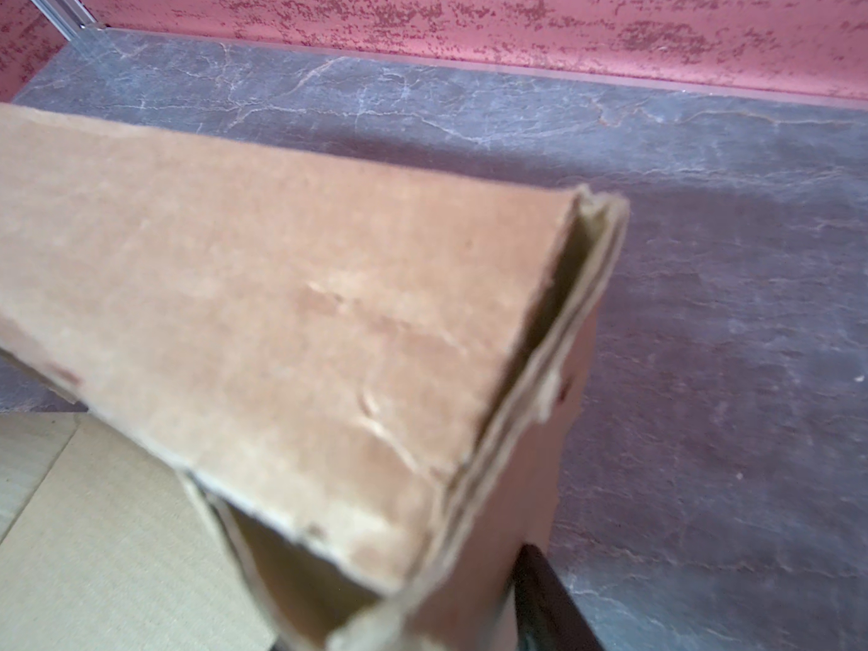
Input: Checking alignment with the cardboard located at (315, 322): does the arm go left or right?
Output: Hmm, left.
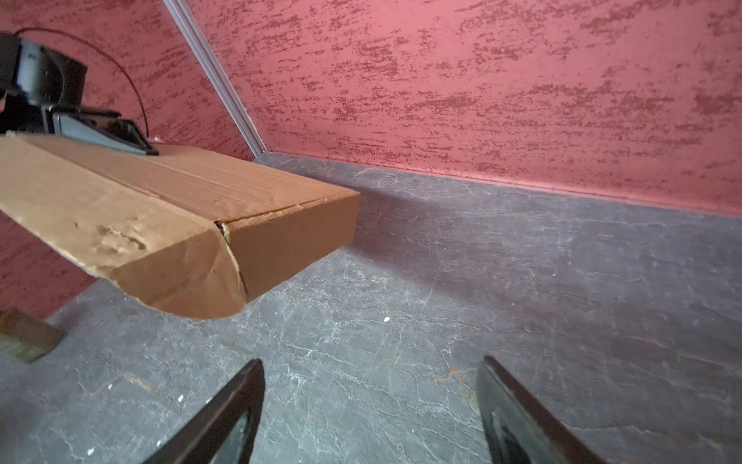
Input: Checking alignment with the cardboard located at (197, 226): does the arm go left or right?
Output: Hmm, left.
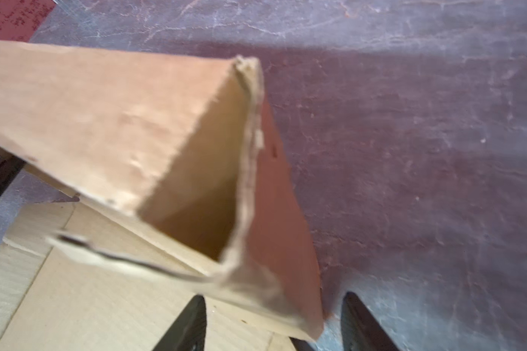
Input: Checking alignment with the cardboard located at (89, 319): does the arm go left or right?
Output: Hmm, left.
